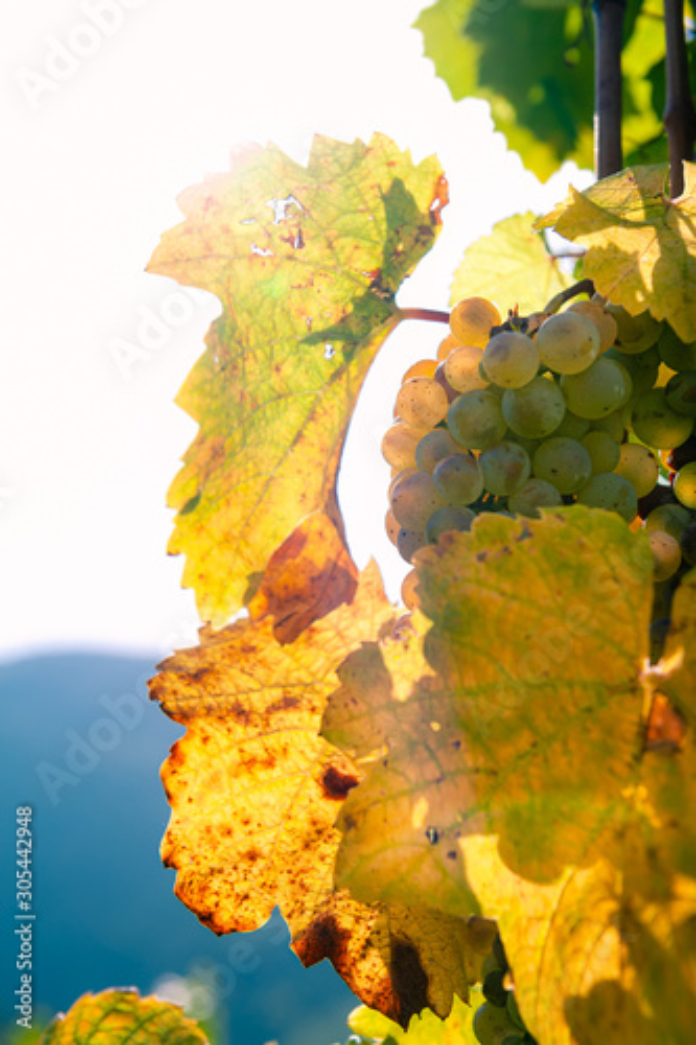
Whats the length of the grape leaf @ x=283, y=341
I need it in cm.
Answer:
13.0 cm
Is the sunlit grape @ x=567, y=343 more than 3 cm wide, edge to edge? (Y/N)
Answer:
N
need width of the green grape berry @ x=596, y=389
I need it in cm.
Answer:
1.4 cm
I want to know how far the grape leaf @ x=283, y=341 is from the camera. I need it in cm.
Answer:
32.7 cm
